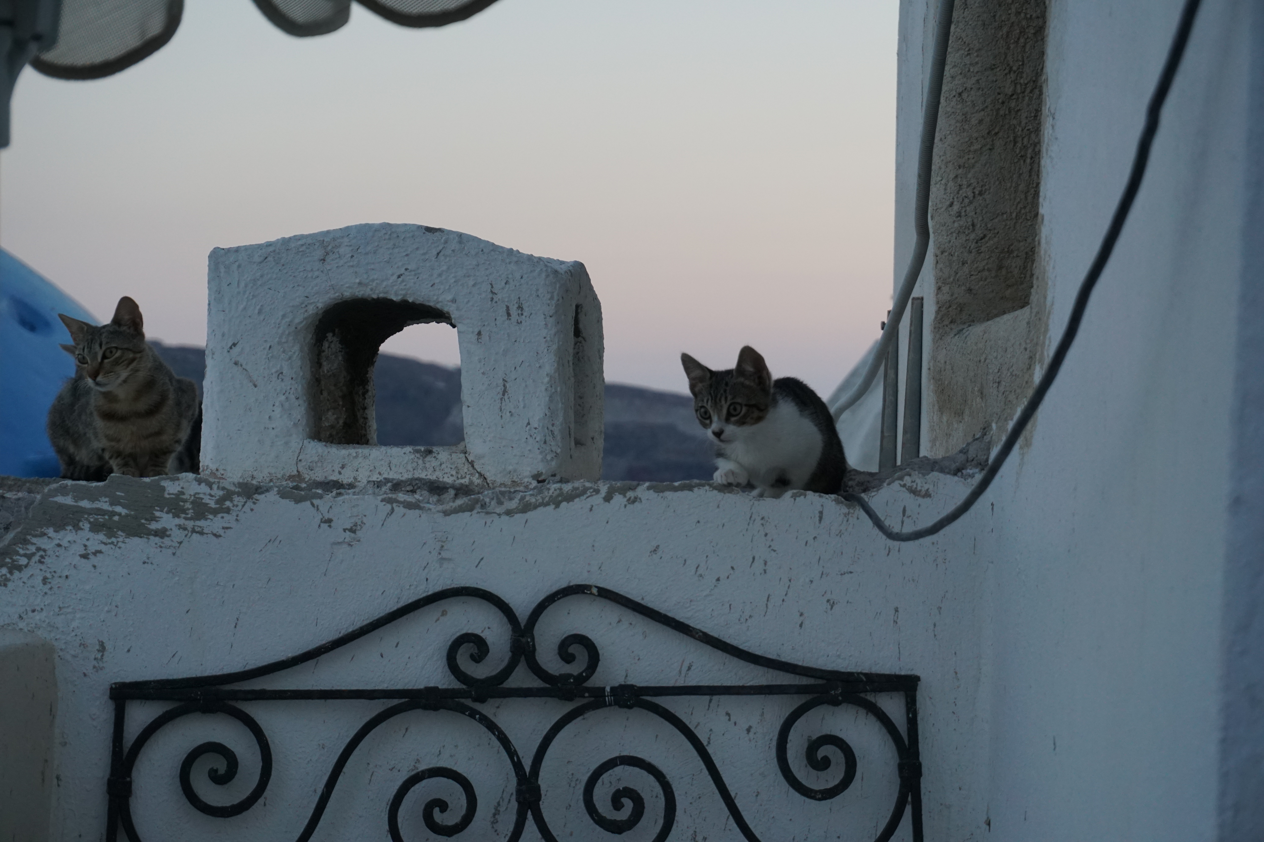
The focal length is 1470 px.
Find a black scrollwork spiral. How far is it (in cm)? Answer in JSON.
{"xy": [228, 767], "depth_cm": 174.3}
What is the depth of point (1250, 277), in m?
1.227
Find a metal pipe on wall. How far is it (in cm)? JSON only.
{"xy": [913, 388], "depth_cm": 244.7}
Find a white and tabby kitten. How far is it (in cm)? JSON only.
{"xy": [766, 428], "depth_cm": 190.2}
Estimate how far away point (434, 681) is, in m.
1.759
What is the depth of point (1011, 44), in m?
2.135
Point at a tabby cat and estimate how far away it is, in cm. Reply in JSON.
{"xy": [122, 404], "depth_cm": 247.6}
